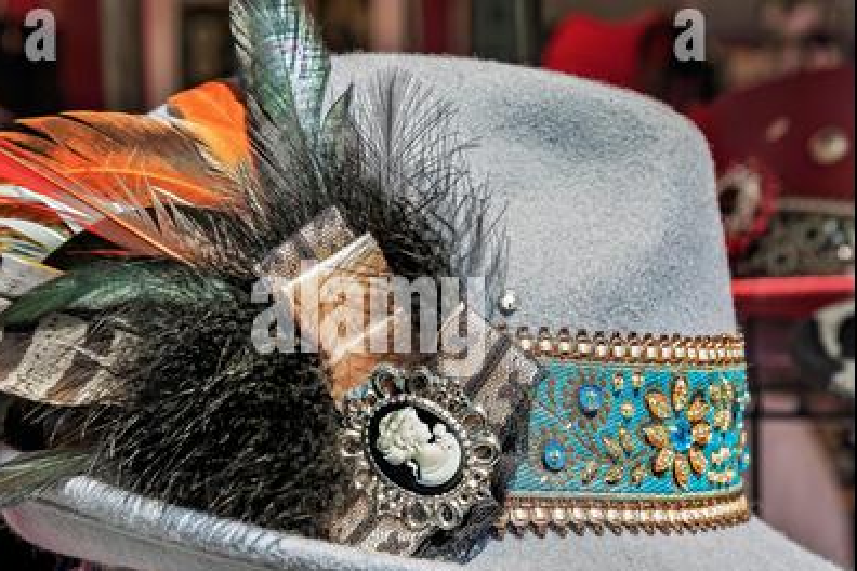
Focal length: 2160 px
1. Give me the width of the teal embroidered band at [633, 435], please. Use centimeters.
5 centimeters.
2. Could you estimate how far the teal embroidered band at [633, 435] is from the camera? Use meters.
0.53 meters.
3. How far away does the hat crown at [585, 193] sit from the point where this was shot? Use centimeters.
54 centimeters.
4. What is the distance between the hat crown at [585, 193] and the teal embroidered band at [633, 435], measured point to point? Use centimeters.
6 centimeters.
